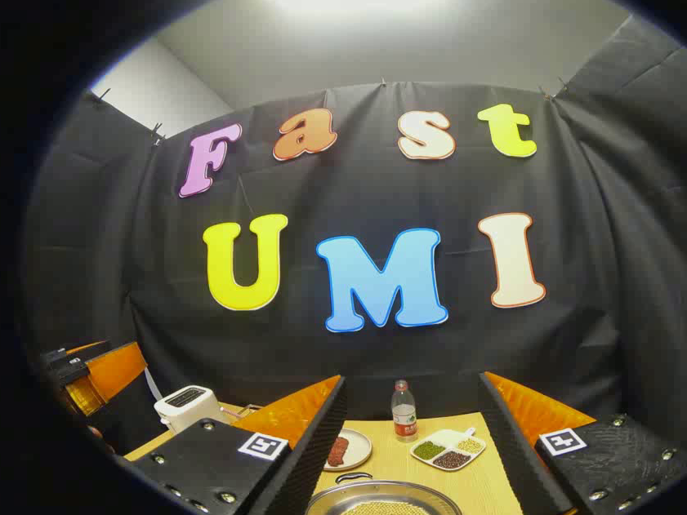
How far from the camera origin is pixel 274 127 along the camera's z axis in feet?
3.069

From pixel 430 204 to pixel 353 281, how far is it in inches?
14.11

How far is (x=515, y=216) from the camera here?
681 millimetres

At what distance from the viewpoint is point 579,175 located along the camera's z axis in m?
0.608

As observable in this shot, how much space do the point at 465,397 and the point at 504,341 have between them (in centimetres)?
23.5

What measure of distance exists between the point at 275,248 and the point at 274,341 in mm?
329

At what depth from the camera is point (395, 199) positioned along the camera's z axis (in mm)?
792

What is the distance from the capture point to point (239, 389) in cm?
74.7

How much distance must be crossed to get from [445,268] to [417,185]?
1.034ft

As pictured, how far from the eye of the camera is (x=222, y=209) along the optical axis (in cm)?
82.7

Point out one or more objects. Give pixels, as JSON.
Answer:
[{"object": "bench", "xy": [484, 493]}, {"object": "small dark loop handle", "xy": [351, 477]}]

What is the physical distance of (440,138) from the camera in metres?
0.798

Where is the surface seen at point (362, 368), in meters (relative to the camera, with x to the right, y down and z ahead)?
(0.043, 0.382, 0.735)

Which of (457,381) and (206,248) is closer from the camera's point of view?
(457,381)

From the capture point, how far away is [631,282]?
41.8 centimetres

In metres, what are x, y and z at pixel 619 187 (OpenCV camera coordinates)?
(0.931, -0.317, 0.498)

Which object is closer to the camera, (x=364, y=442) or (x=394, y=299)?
(x=364, y=442)

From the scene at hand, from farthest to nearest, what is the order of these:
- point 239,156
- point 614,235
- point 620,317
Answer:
point 239,156, point 614,235, point 620,317
